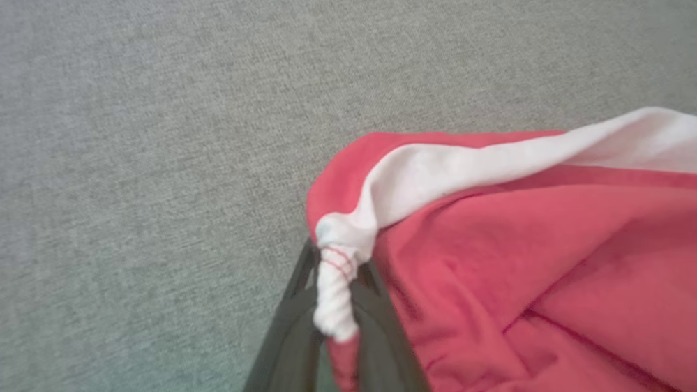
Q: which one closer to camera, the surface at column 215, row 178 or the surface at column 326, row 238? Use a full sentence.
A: Measured from the camera, the closer of the surface at column 215, row 178 and the surface at column 326, row 238 is the surface at column 326, row 238.
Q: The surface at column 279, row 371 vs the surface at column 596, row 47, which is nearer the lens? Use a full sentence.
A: Of the surface at column 279, row 371 and the surface at column 596, row 47, the camera is closer to the surface at column 279, row 371.
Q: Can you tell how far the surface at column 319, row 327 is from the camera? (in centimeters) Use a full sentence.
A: Seen from the camera, the surface at column 319, row 327 lies at a depth of 7.0 centimetres.
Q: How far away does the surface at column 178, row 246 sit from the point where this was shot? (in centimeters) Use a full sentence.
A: The distance from the camera to the surface at column 178, row 246 is 10.0 centimetres.
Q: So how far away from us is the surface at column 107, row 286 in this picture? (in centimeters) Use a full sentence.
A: From the viewpoint of this photo, the surface at column 107, row 286 is 9.2 centimetres away.
